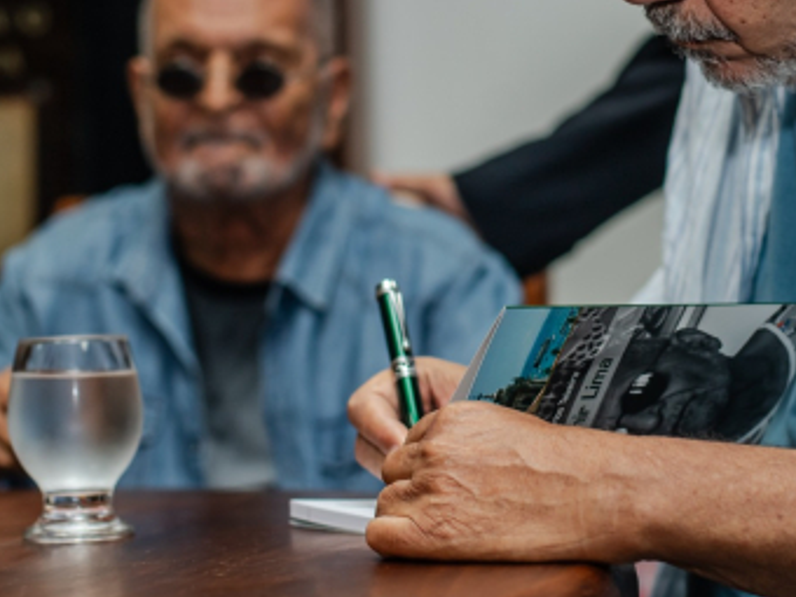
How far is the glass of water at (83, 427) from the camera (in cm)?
113.2
